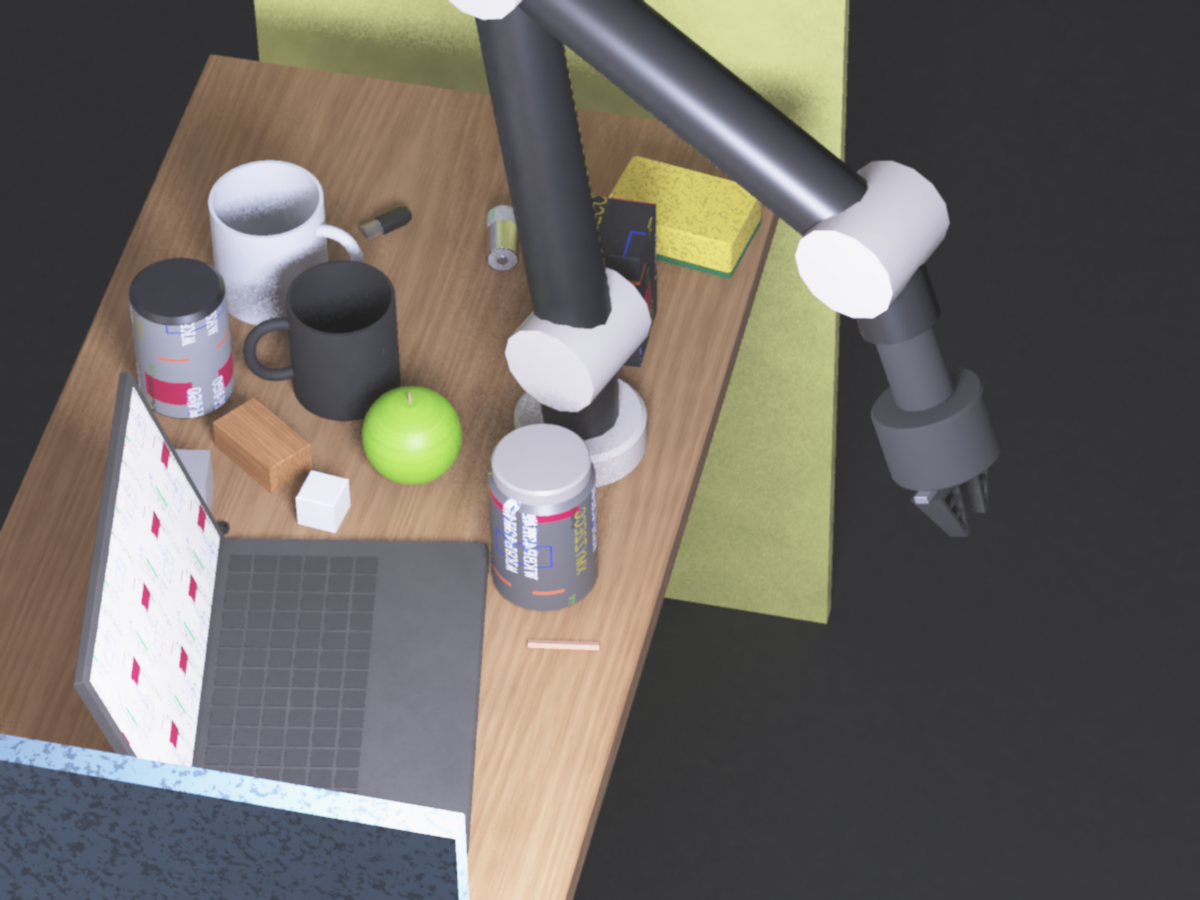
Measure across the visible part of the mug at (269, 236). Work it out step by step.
Actual span ≈ 10.0 cm
Edges: (217, 269), (323, 202)
Span in pixels = √((323 − 217)² + (269 − 202)²) = 125 px
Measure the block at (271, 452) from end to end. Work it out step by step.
Actual span ≈ 7.6 cm
Edges: (226, 414), (299, 476)
Span in pixels = √((299 − 226)² + (476 − 414)²) = 96 px
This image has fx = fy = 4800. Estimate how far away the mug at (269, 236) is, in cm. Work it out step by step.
Distance = focal length × actual span / span in pixels = 4800 × 10.0 / 125 = 384.0 cm
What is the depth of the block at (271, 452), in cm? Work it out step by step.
Distance = focal length × actual span / span in pixels = 4800 × 7.6 / 96 = 380.0 cm
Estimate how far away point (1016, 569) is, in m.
4.631
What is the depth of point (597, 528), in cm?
363.8
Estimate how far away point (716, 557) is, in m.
4.555
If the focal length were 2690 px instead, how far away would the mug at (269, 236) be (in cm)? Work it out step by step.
Distance = focal length × actual span / span in pixels = 2690 × 10.0 / 125 = 215.2 cm
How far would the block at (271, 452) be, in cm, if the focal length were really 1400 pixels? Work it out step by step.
Distance = focal length × actual span / span in pixels = 1400 × 7.6 / 96 = 110.8 cm
